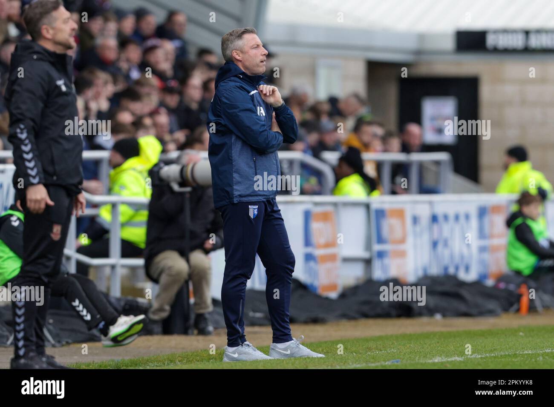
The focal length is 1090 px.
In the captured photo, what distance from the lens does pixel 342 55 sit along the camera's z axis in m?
22.5

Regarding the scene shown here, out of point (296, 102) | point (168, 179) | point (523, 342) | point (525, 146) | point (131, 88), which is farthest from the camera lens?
point (525, 146)

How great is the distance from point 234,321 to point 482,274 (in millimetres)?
7996

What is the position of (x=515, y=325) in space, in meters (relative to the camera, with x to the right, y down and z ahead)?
(2.47, 1.26, 11.23)

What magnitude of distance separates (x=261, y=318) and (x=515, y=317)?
3.14 meters

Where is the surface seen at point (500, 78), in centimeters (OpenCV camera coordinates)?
(490, -275, 2375)

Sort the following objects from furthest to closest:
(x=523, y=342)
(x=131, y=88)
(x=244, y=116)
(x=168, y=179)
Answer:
1. (x=131, y=88)
2. (x=168, y=179)
3. (x=523, y=342)
4. (x=244, y=116)

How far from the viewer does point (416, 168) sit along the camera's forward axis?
51.8ft

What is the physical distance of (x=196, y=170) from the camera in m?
9.40

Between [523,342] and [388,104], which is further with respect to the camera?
[388,104]

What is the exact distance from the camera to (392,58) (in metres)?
23.6

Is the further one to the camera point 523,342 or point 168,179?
point 168,179

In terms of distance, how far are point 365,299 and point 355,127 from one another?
4.44m

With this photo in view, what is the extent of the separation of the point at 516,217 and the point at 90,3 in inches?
257

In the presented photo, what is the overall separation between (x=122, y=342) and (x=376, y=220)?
585 cm

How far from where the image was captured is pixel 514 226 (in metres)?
13.7

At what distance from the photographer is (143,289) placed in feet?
36.9

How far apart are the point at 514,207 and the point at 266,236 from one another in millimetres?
8006

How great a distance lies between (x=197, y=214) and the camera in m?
10.2

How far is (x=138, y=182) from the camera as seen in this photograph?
35.8ft

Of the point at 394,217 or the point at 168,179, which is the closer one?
the point at 168,179

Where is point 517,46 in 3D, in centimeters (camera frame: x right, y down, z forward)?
(450, -294, 2031)

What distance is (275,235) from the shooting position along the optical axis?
6.89 metres
